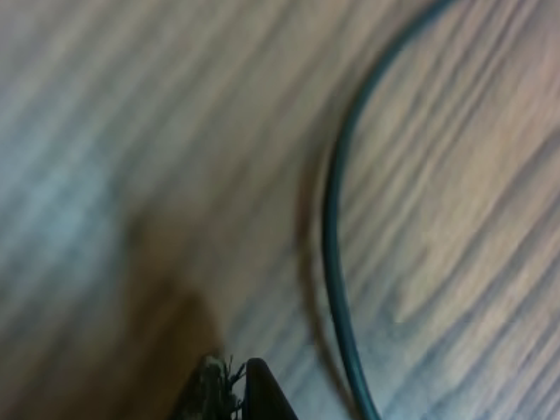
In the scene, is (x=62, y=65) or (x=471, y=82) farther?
(x=471, y=82)

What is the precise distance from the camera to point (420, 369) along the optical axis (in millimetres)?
121

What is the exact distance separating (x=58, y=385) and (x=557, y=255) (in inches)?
5.21

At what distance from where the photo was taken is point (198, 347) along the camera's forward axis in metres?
0.108

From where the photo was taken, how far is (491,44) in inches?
5.00

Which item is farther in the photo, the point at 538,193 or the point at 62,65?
the point at 538,193

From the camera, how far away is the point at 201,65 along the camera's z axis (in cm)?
10.9

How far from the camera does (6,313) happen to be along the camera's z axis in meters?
0.098

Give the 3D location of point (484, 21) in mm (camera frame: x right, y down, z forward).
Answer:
(54, -50, 126)

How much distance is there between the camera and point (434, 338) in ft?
0.400

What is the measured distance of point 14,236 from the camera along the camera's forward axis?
9.9 cm

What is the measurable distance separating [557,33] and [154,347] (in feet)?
0.443

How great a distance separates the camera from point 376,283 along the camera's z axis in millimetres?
119

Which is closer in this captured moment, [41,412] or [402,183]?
[41,412]

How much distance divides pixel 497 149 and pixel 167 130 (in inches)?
3.40

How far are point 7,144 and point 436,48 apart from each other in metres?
0.108

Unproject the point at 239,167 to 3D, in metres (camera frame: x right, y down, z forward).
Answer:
(-0.010, -0.010, 0.111)

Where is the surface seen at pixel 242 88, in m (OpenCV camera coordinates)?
(-0.009, -0.030, 0.111)

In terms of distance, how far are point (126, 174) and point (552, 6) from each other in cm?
12.3

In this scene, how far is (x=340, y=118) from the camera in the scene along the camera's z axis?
117 millimetres

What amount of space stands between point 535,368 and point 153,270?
0.105 meters
